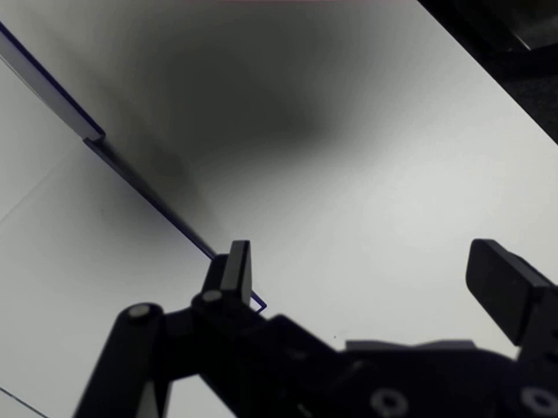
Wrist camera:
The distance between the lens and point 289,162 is 13.0 in.
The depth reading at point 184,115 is 12.8 in.
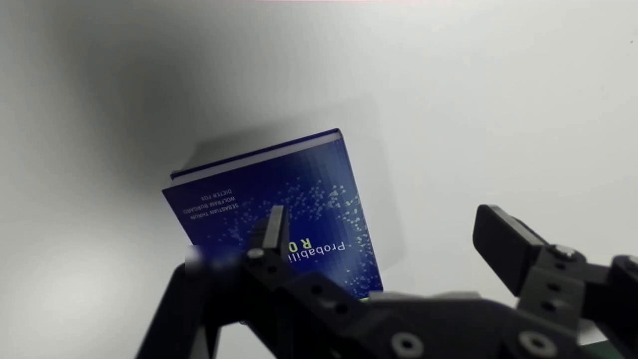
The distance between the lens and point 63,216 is 17.1 in.
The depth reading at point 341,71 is 14.1 in.
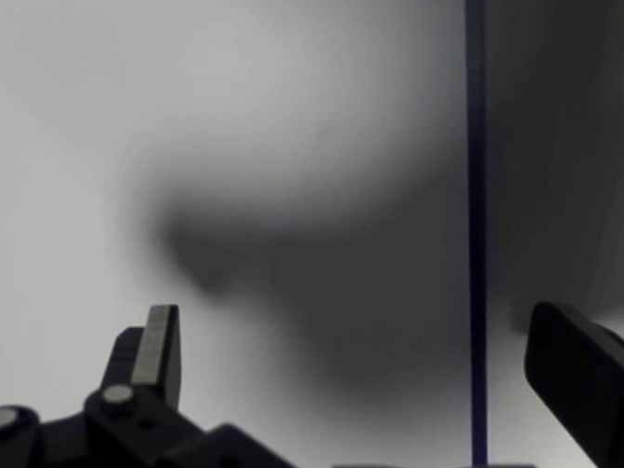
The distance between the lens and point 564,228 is 6.8 in.
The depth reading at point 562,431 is 7.2 in.
